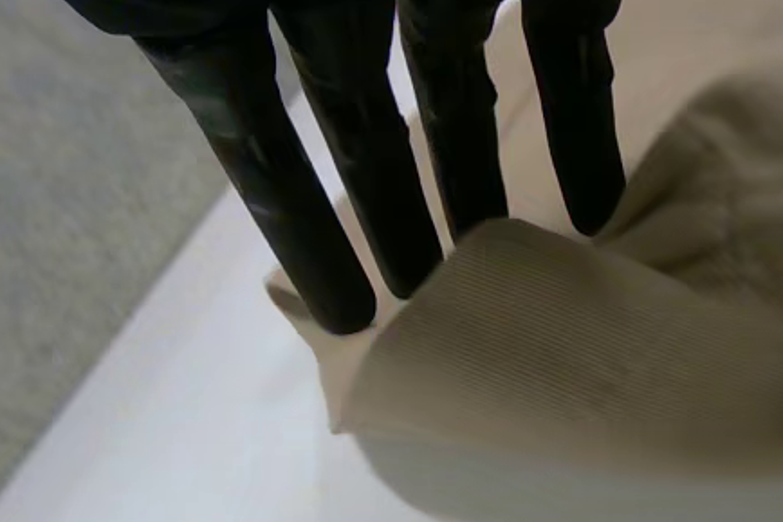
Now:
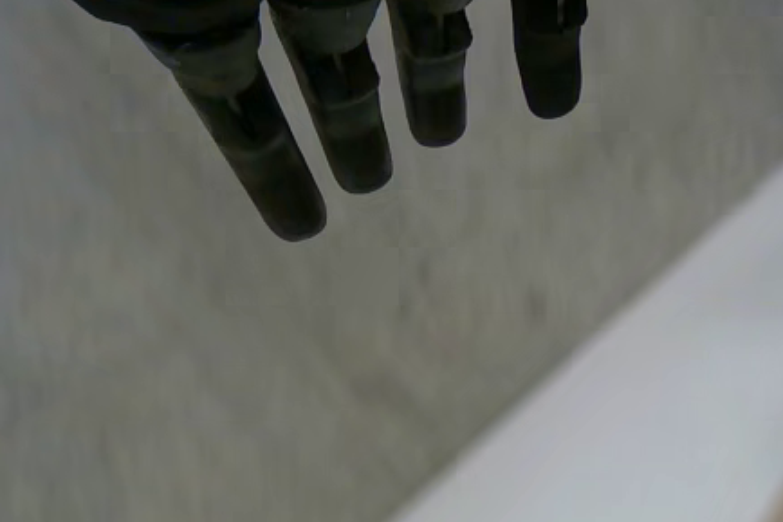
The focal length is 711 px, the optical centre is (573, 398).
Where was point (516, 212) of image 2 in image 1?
out of view
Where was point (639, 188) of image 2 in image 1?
out of view
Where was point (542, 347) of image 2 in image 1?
out of view
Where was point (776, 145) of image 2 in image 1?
out of view
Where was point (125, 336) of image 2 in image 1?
out of view
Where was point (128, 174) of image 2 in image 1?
out of view
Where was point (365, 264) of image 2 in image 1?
out of view
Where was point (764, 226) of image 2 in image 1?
out of view
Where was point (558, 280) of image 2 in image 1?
out of view
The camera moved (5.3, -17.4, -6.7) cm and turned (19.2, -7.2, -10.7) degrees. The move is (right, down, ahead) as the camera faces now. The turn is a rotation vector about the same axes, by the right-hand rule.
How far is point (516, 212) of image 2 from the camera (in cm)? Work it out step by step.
In image 1: out of view, so can't triangulate
Estimated depth ≈ 71.9 cm
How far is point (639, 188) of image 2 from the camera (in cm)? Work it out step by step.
In image 1: out of view, so can't triangulate
Estimated depth ≈ 79.5 cm
